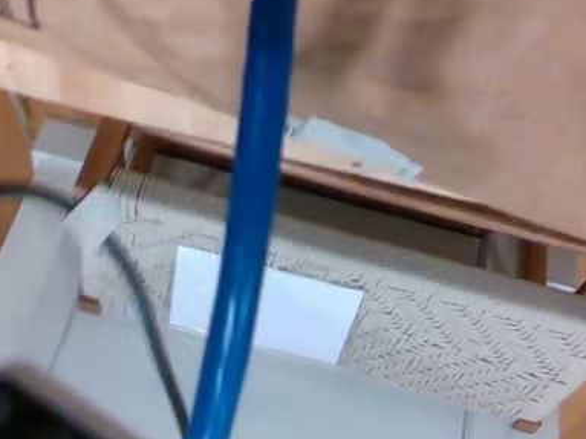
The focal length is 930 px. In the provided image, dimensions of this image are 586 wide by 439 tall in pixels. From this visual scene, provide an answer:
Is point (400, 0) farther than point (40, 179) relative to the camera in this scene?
No

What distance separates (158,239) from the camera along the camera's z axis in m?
1.43

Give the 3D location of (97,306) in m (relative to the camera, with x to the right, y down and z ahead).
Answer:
(-0.356, 0.159, 1.692)

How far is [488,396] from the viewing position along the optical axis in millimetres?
1632

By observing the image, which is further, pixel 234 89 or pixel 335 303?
pixel 335 303

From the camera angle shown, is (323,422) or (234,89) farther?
(323,422)

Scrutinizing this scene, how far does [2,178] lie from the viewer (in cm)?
212.0

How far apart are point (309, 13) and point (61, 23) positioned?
0.10m

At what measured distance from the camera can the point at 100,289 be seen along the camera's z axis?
1641mm

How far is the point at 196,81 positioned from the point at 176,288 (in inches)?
45.59

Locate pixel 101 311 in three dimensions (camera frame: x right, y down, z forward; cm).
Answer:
(-35.1, 16.8, 170.5)

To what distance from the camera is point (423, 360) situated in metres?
1.58

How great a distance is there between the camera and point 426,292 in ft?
4.61

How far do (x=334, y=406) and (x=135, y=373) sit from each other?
366 mm

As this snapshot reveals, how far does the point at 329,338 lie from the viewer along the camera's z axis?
157.8 cm

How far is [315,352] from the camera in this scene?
5.337ft

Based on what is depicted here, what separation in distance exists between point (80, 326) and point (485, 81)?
144.5cm

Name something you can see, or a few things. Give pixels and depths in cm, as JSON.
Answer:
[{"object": "brown paper bag", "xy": [467, 8], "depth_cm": 35.0}]
